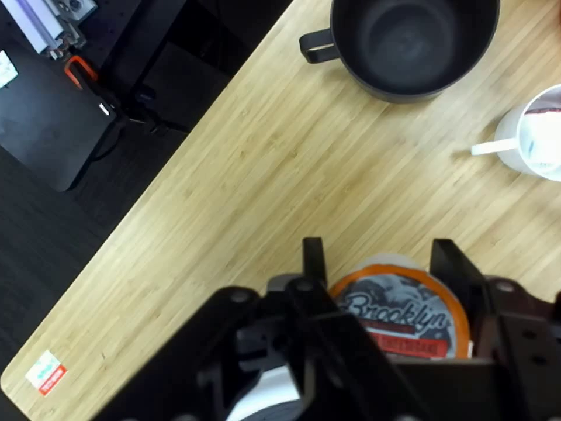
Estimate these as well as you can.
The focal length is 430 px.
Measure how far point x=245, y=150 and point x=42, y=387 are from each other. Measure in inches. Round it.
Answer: The distance is about 16in.
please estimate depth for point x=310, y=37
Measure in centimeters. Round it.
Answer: It's roughly 35cm from the lens.
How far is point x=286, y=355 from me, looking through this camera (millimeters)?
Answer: It's about 121mm away.
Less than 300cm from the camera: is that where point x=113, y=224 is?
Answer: yes
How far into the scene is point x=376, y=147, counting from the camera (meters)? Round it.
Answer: Roughly 0.43m.
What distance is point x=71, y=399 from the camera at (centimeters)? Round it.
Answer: 54cm, roughly.
